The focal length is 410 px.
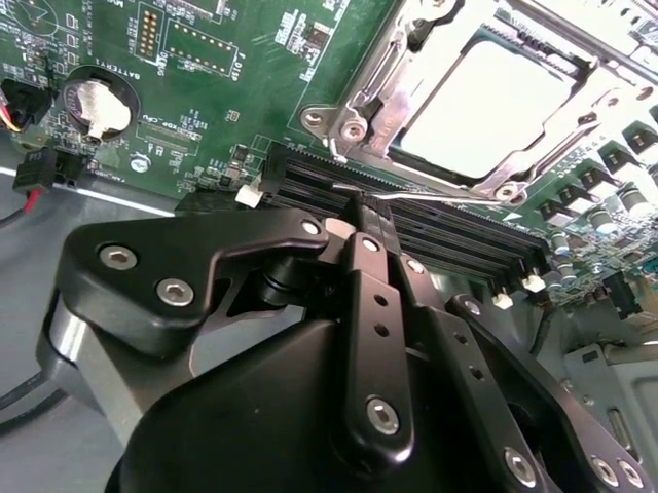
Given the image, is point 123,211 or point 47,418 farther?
point 123,211

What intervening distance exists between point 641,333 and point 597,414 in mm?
51

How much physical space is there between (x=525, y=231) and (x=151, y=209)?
6.51 inches

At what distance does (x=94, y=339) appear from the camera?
0.224 ft

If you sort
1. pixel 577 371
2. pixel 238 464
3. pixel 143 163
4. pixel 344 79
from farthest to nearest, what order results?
pixel 577 371
pixel 143 163
pixel 344 79
pixel 238 464

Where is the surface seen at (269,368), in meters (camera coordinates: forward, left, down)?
(0.072, 0.010, 0.022)

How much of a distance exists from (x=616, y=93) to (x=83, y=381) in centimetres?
15.9

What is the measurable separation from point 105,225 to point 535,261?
0.181 m

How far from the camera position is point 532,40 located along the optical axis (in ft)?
0.372

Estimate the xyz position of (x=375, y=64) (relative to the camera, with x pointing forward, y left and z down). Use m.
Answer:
(0.116, -0.014, -0.052)

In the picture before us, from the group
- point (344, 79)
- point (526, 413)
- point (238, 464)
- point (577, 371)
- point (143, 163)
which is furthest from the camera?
point (577, 371)

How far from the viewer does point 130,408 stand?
63mm

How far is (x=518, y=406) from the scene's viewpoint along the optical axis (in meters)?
0.097

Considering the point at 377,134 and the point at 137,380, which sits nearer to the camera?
the point at 137,380

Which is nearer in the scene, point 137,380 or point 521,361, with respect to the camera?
point 137,380

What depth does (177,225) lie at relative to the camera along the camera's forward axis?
0.087 meters

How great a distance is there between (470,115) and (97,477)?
151 mm

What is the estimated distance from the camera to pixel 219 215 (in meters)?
0.098

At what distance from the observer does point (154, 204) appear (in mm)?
165

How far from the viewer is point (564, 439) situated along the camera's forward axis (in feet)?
0.272

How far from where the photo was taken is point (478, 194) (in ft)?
0.528

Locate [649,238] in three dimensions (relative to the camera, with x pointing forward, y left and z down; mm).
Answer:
(193, -154, -3)

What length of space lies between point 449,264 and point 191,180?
0.127m
